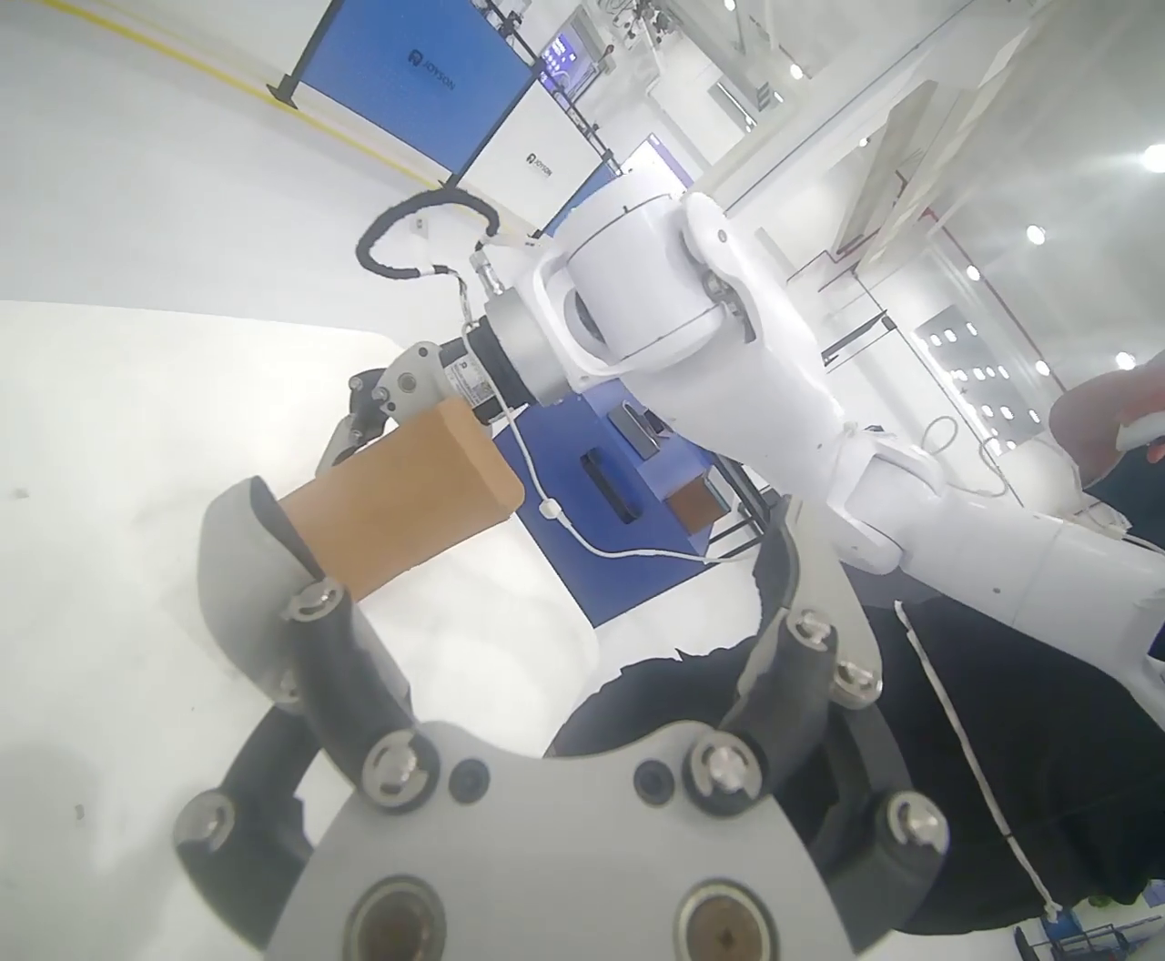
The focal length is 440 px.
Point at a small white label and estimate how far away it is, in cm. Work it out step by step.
Pixel: (467, 379)
Edge pixels: (456, 360), (482, 403)
Span in pixels = √((482 − 456)² + (403 − 360)²) = 50 px
Actual span ≈ 2.9 cm
Distance from the camera = focal length × actual span / span in pixels = 440 × 2.9 / 50 = 25.5 cm
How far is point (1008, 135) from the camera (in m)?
3.800
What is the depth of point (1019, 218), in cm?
419.9
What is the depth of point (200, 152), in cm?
163.3
